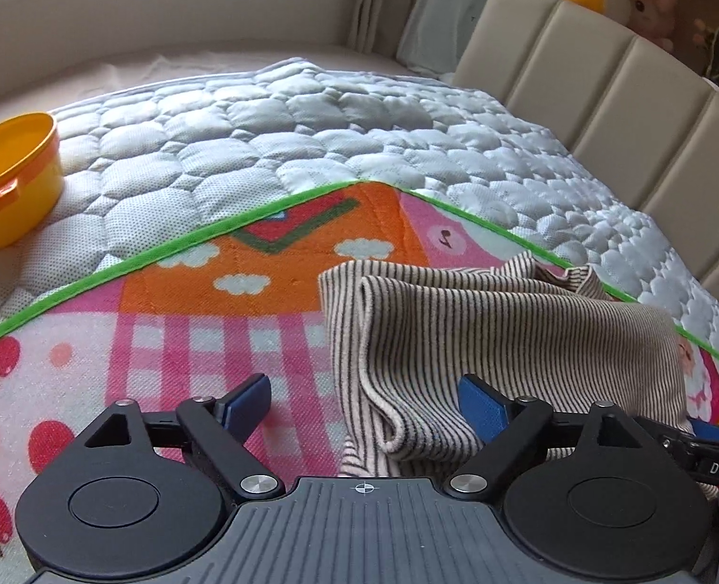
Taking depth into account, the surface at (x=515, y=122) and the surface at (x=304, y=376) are 647 millimeters apart.
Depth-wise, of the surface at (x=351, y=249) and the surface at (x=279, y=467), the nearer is the surface at (x=279, y=467).
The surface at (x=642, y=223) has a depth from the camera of 464 millimeters.
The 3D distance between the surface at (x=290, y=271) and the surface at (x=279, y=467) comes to 111 millimeters.
